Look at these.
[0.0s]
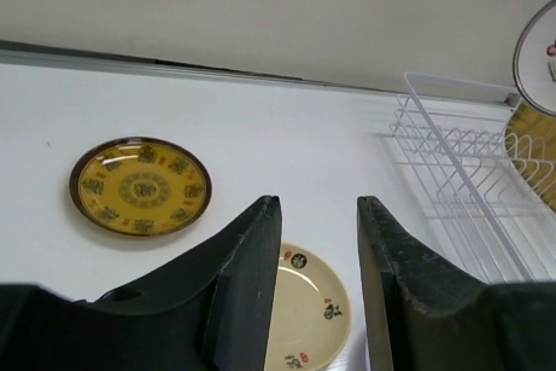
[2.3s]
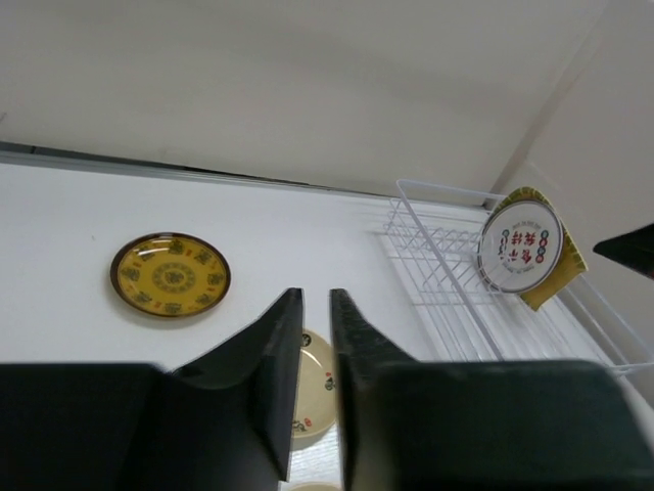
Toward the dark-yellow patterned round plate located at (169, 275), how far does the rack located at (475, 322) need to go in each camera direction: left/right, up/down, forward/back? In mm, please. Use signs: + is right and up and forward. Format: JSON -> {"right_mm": -455, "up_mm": 91, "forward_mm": -172}
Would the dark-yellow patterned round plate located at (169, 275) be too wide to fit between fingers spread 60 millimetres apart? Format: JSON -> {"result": true}
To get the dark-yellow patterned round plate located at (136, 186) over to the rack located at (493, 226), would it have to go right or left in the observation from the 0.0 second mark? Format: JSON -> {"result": "right"}
